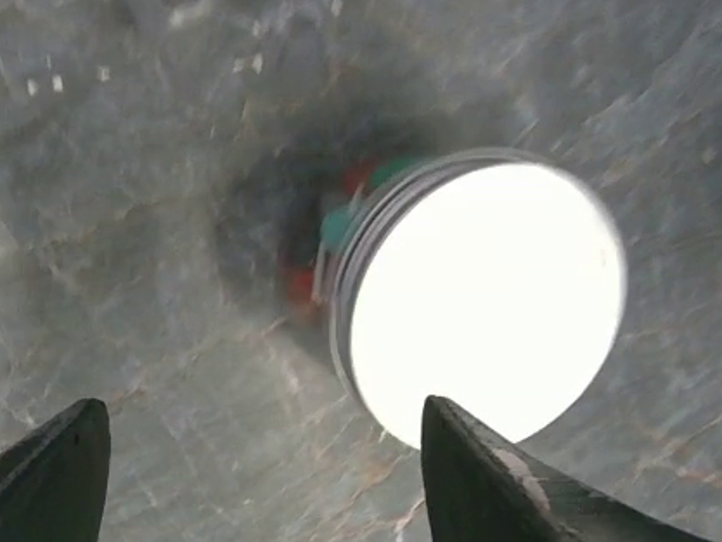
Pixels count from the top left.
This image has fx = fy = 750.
Relative to the camera, the surface at (333, 269) sits at a depth of 8.2 inches.
The range from the camera to the surface at (717, 520) is 14.2 inches.
The surface at (449, 535) appears at a camera distance of 4.8 inches.
The depth of the surface at (80, 496) is 4.7 inches.
